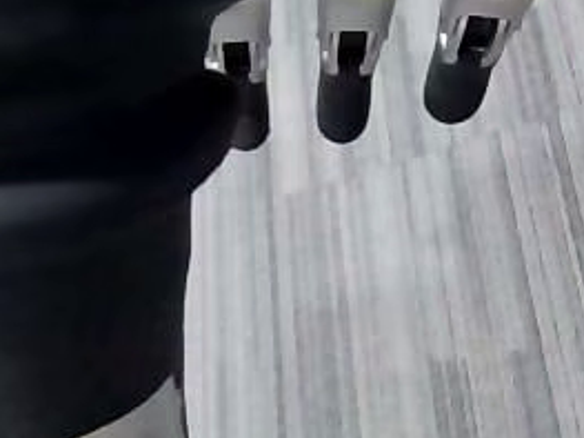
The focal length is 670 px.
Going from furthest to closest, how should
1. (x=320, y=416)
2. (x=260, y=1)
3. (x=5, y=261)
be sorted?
(x=320, y=416), (x=260, y=1), (x=5, y=261)

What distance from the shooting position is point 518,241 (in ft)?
2.110

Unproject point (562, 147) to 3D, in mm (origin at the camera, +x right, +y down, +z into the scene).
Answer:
(257, -67, 657)

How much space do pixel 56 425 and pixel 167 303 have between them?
0.052 ft

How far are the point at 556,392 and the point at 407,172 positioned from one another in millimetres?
267

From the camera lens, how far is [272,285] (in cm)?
75.4

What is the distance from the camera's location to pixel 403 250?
69.5 centimetres

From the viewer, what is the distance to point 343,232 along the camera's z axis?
0.735 m

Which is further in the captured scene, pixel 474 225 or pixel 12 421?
pixel 474 225

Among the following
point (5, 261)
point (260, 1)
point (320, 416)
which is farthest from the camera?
point (320, 416)

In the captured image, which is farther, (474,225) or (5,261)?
(474,225)

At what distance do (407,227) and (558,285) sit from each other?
0.515 ft

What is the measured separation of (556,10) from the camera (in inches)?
28.16

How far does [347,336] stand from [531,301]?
0.181 meters

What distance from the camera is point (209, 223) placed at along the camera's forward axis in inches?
33.02

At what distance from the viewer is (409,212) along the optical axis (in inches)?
27.81

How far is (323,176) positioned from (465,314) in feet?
0.766

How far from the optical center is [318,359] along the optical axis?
2.269ft

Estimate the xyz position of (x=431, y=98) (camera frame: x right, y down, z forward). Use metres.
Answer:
(0.037, -0.031, 0.181)

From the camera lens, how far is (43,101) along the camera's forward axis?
5.0cm

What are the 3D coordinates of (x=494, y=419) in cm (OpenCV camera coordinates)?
(17.8, 17.7, 59.4)

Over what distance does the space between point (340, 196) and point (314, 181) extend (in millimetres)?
43

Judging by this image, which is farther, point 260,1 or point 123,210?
point 260,1
